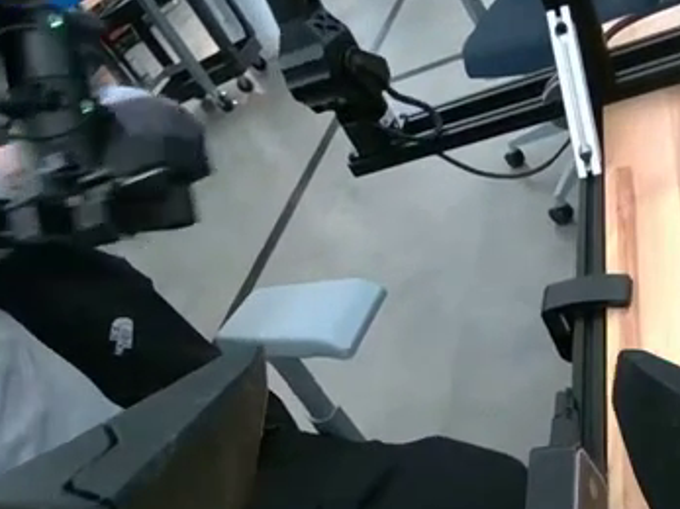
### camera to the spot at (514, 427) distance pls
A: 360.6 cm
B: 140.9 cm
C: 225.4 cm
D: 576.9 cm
B

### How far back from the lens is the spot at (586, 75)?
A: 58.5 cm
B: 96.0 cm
A

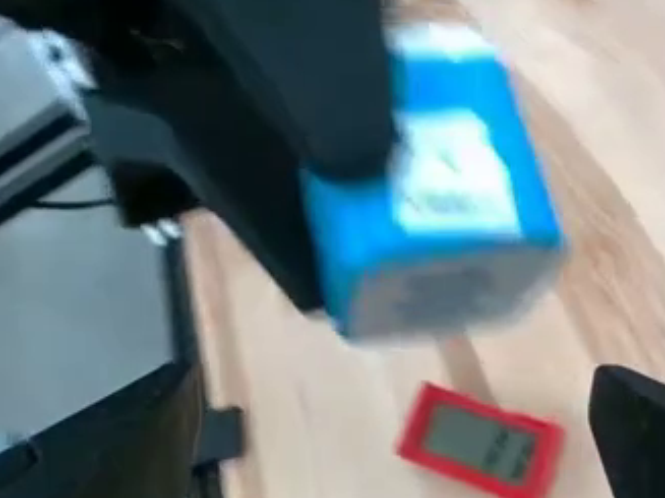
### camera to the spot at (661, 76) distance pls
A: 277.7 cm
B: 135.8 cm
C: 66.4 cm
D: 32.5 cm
D

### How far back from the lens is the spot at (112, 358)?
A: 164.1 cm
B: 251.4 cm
A

